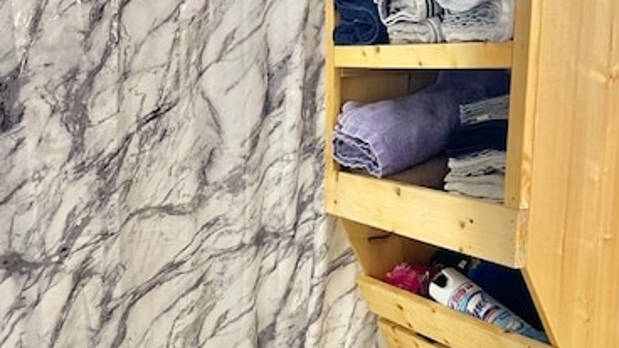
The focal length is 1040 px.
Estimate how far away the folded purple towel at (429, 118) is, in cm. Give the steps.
Endpoints: (331, 149), (506, 94)
Real span ~ 33.4 cm
Span in the image = sqrt((506 - 331)**2 + (149 - 94)**2) = 183 px
Depth = focal length * real span / span in the image = 1040 * 33.4 / 183 = 189.8 cm
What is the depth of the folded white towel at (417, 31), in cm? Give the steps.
Endpoints: (386, 34), (441, 29)
Real span ~ 9.1 cm
Span in the image = sqrt((441 - 386)**2 + (34 - 29)**2) = 55 px
Depth = focal length * real span / span in the image = 1040 * 9.1 / 55 = 172.1 cm
